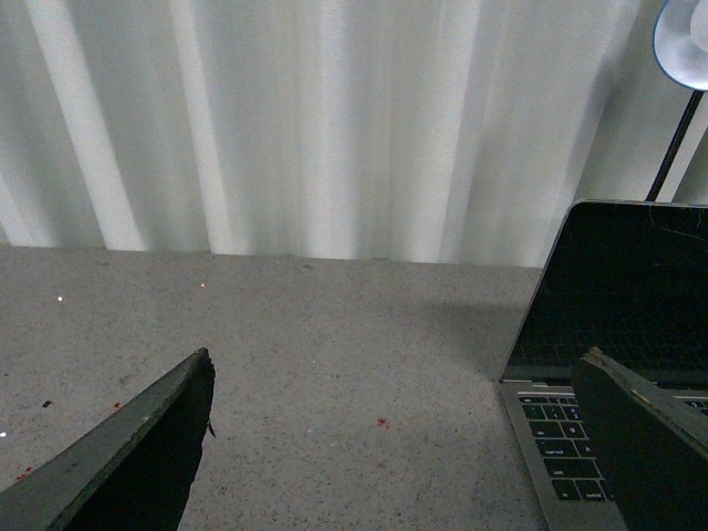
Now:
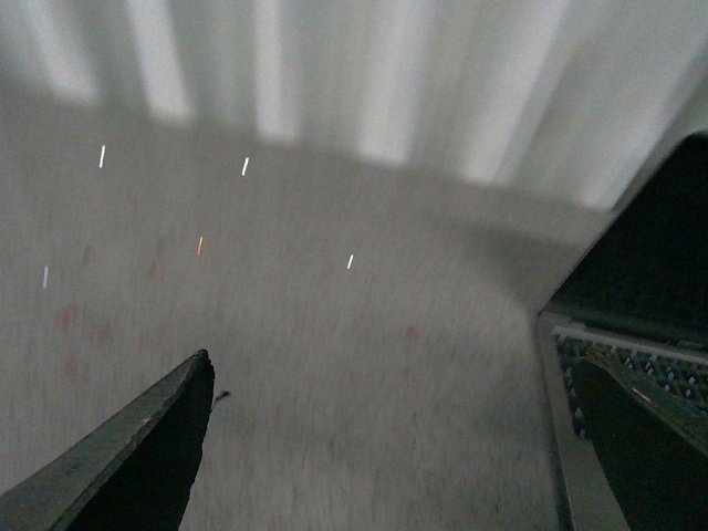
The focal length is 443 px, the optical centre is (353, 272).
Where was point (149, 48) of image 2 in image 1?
[99, 191]
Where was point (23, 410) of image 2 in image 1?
out of view
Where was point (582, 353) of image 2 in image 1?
[547, 412]
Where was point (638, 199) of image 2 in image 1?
[555, 265]
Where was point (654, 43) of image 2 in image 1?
[544, 126]
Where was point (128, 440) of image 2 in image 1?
on the gripper
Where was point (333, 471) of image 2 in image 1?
out of view
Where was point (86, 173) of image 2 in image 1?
[45, 314]
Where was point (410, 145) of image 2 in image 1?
[355, 240]
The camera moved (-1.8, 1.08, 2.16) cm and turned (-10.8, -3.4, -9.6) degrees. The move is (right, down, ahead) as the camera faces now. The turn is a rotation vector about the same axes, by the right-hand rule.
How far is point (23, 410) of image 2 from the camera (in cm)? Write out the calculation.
Match in image 1: out of view, so can't triangulate
Estimated depth ≈ 29.6 cm
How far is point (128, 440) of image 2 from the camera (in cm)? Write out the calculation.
Match in image 1: it moves with the camera, so can't triangulate
Estimated depth ≈ 6.9 cm
